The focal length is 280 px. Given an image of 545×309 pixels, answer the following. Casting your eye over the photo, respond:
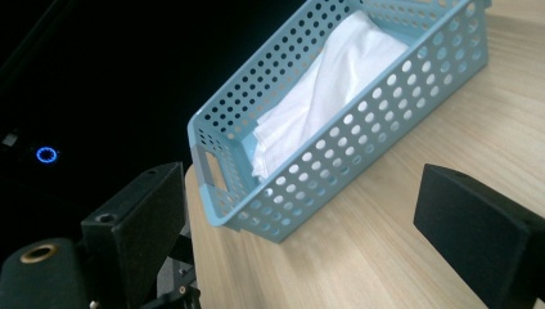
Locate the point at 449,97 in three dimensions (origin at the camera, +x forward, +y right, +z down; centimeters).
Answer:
(26.1, 16.7, -5.5)

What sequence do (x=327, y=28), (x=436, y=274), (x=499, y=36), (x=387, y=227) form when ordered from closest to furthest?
(x=436, y=274)
(x=387, y=227)
(x=499, y=36)
(x=327, y=28)

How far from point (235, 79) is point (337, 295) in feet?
0.951

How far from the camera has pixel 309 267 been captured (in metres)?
0.258

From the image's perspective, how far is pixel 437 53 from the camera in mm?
223

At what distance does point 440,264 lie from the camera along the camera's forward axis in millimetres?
197

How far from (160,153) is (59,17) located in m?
0.533

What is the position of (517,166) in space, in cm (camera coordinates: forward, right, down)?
(20.0, 17.7, 0.8)

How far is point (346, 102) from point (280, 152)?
0.310 feet

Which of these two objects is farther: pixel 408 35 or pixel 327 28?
pixel 327 28

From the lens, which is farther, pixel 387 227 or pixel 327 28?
pixel 327 28

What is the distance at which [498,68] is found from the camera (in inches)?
9.70

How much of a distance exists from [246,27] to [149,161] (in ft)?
2.115

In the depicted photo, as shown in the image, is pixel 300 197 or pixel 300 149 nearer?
pixel 300 149

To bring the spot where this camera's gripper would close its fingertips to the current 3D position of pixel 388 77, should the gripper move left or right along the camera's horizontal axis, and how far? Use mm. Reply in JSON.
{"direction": "right", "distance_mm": 85}

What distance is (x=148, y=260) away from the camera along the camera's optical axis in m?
0.072

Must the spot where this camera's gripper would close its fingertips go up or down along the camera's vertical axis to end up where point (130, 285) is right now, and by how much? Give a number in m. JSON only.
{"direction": "down", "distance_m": 0.022}

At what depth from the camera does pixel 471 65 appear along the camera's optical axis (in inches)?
9.70

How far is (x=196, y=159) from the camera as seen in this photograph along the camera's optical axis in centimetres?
32.8

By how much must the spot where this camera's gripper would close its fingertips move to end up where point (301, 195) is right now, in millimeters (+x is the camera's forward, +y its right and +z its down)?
(149, 19, 29)

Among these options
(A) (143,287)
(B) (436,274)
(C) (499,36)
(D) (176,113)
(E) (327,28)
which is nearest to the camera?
(A) (143,287)

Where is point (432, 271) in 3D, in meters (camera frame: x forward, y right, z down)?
(0.198, 0.115, 0.083)

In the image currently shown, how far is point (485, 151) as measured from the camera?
0.218 metres

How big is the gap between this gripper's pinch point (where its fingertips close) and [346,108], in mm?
124

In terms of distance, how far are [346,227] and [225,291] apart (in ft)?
0.501

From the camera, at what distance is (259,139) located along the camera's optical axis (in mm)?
382

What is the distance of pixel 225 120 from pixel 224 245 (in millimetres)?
176
